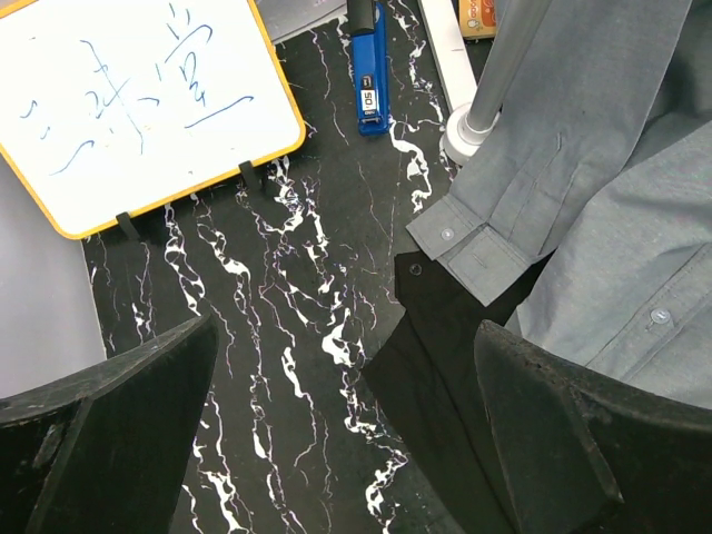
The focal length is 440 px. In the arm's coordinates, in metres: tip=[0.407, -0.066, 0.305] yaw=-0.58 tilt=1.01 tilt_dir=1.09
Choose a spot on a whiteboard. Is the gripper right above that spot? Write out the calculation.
Whiteboard: pixel (137, 102)
Spot straight below the gripper: (394, 326)
Gap right in the picture ≈ -0.245 m
Gap up in the picture ≈ 0.217 m
Picture right, in the arm's axes = (cos(yaw), sin(yaw)) = (cos(-0.58), sin(-0.58)) = (0.836, -0.548)
Picture up, in the arm's axes = (-sin(yaw), cos(yaw)) = (0.548, 0.836)
Move = gap right · picture right + gap up · picture up = -0.245 · (0.836, -0.548) + 0.217 · (0.548, 0.836) = (-0.086, 0.316) m
Target = tip + move = (0.407, -0.066) + (-0.086, 0.316) = (0.321, 0.250) m
Distance to move = √((-0.086)² + 0.316²) = 0.327 m
Lined up (within 0.02 m)? 0.327 ≥ 0.02, so no
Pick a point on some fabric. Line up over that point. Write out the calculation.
Fabric: pixel (421, 377)
Spot straight below the gripper: (394, 326)
Gap right in the picture ≈ 0.025 m
Gap up in the picture ≈ -0.048 m
Picture right, in the arm's axes = (cos(yaw), sin(yaw)) = (cos(-0.58), sin(-0.58)) = (0.836, -0.548)
Picture up, in the arm's axes = (-sin(yaw), cos(yaw)) = (0.548, 0.836)
Move = gap right · picture right + gap up · picture up = 0.025 · (0.836, -0.548) + (-0.048) · (0.548, 0.836) = (-0.005, -0.054) m
Target = tip + move = (0.407, -0.066) + (-0.005, -0.054) = (0.402, -0.120) m
Distance to move = √((-0.005)² + (-0.054)²) = 0.054 m
Lined up before moving (within 0.02 m)? 0.054 ≥ 0.02, so no
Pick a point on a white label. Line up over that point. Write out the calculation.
White label: pixel (369, 105)
Spot straight below the gripper: (394, 326)
Gap right in the picture ≈ -0.019 m
Gap up in the picture ≈ 0.216 m
Picture right, in the arm's axes = (cos(yaw), sin(yaw)) = (cos(-0.58), sin(-0.58)) = (0.836, -0.548)
Picture up, in the arm's axes = (-sin(yaw), cos(yaw)) = (0.548, 0.836)
Move = gap right · picture right + gap up · picture up = -0.019 · (0.836, -0.548) + 0.216 · (0.548, 0.836) = (0.102, 0.191) m
Target = tip + move = (0.407, -0.066) + (0.102, 0.191) = (0.509, 0.125) m
Distance to move = √(0.102² + 0.191²) = 0.217 m
Lined up before moving (within 0.02 m)? 0.217 ≥ 0.02, so no
